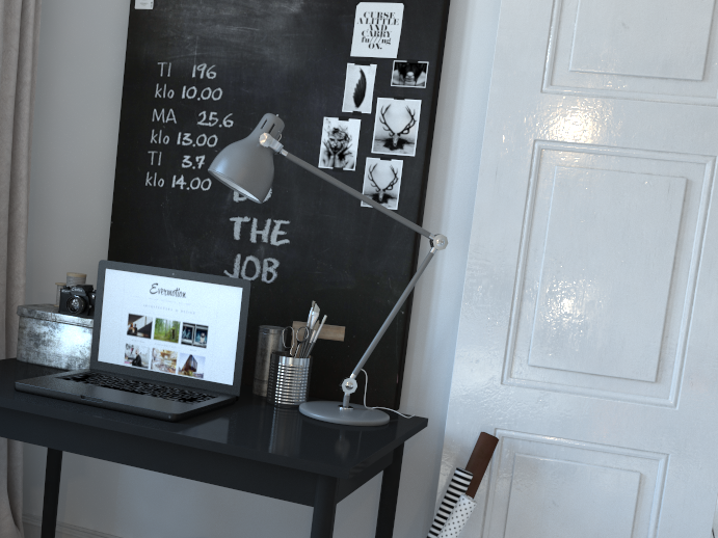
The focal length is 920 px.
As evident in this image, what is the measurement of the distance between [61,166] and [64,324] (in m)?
0.66

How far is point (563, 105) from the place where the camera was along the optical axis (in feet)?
7.47

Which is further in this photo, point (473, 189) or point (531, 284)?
point (473, 189)

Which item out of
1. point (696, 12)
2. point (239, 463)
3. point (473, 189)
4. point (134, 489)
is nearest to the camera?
point (239, 463)

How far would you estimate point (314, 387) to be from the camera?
2569 millimetres

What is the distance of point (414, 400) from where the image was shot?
100 inches

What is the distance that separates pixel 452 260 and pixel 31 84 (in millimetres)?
1385

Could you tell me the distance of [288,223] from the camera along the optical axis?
2594mm

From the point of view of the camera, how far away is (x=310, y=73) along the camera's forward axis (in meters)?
2.58

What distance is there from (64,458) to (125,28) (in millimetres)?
1362

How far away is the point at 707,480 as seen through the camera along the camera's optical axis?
7.34ft

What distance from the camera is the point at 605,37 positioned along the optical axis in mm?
2259

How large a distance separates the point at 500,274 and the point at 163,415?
894 mm

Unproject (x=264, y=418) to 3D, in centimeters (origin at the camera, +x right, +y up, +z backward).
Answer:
(-22, -35, -216)

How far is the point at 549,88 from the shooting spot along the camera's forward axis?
228 centimetres

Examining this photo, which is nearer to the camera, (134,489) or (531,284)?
(531,284)

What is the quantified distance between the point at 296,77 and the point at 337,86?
123 mm

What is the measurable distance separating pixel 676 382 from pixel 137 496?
5.33 ft

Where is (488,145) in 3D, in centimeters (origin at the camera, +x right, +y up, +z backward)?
(32, 30, -231)

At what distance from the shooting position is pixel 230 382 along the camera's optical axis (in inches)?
90.2

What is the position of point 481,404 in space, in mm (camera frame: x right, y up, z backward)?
(308, -342, -2320)

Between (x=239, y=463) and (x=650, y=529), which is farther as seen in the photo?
(x=650, y=529)

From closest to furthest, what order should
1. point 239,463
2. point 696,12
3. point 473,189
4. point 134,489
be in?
point 239,463 → point 696,12 → point 473,189 → point 134,489
